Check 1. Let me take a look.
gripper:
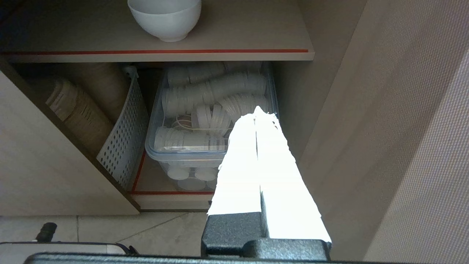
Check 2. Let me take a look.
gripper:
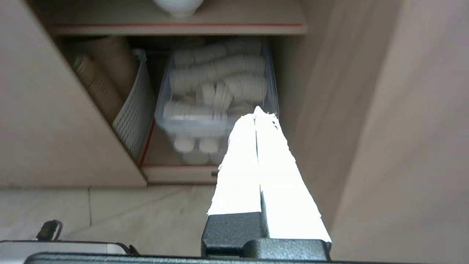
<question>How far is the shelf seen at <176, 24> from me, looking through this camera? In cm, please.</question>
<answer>It's roughly 44.3 cm from the lens.</answer>
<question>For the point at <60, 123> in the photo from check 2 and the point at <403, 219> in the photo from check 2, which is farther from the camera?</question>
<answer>It would be the point at <60, 123> in the photo from check 2.</answer>
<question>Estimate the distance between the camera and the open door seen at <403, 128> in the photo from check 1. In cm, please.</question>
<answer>Approximately 19.1 cm.</answer>
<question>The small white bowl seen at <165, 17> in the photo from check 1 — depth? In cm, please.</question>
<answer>Its depth is about 34.5 cm.</answer>
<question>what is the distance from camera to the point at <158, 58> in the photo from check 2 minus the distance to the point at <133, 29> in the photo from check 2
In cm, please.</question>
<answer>Roughly 47.9 cm farther from the camera.</answer>
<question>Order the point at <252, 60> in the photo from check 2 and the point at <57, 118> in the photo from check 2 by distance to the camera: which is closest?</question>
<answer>That would be the point at <57, 118> in the photo from check 2.</answer>
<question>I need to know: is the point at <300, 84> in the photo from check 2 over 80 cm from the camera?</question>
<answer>no</answer>
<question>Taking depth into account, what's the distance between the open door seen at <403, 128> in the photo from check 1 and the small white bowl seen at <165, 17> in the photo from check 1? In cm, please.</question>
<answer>Around 33.1 cm, point to point.</answer>
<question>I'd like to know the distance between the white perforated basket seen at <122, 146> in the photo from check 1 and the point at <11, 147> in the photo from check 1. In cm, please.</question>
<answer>It's about 25.5 cm.</answer>
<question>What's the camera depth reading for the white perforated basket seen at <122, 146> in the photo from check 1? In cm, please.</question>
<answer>Its depth is about 62.9 cm.</answer>
